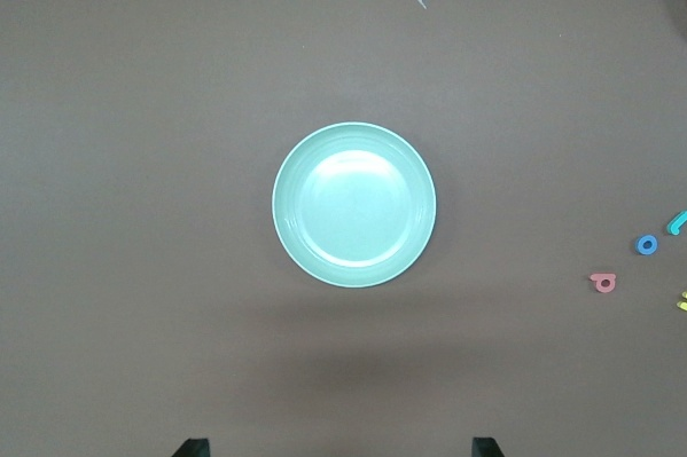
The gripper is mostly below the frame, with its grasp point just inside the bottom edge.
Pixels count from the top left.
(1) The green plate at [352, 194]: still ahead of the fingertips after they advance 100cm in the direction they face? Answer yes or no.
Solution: No
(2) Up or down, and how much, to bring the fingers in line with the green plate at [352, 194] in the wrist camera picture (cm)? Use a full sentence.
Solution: In end-effector coordinates, the vertical delta from the gripper's pointing axis to the green plate at [352, 194] is 13cm up.
